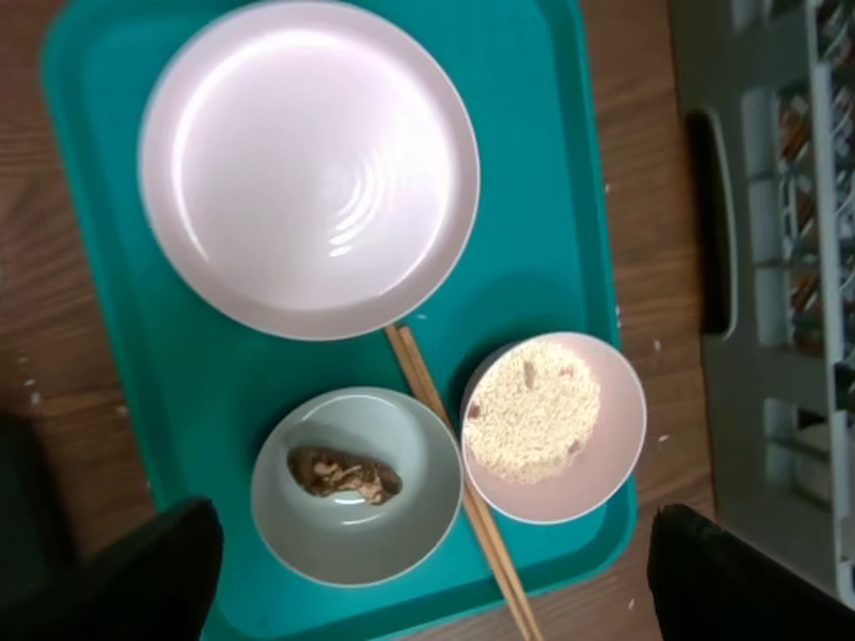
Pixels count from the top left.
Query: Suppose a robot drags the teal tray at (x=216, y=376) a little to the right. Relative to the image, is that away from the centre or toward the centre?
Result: toward the centre
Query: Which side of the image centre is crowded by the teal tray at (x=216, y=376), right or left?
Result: left
